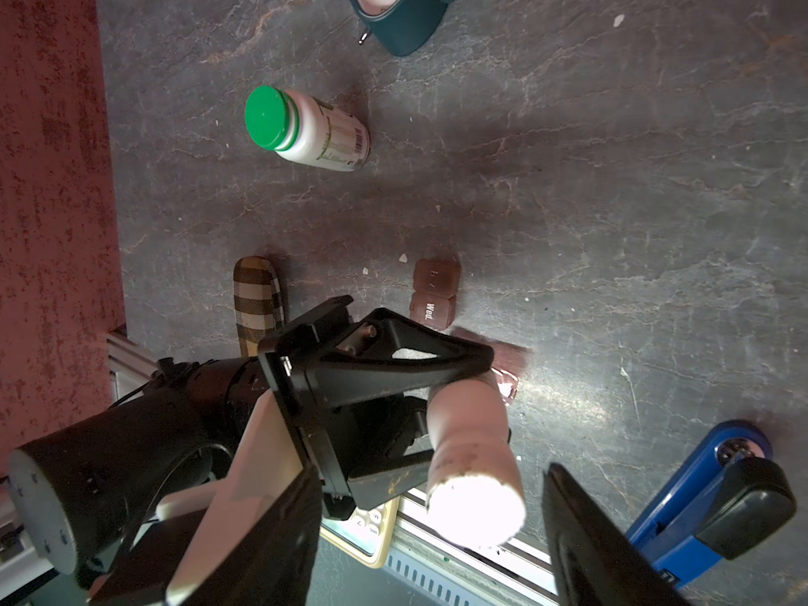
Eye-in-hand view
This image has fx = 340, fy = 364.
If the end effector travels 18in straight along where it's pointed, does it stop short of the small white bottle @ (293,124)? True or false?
False
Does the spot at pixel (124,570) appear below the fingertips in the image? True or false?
True
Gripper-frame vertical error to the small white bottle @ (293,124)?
3.1in up
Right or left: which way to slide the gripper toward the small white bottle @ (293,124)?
Left
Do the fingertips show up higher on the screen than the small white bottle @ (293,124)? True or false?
False
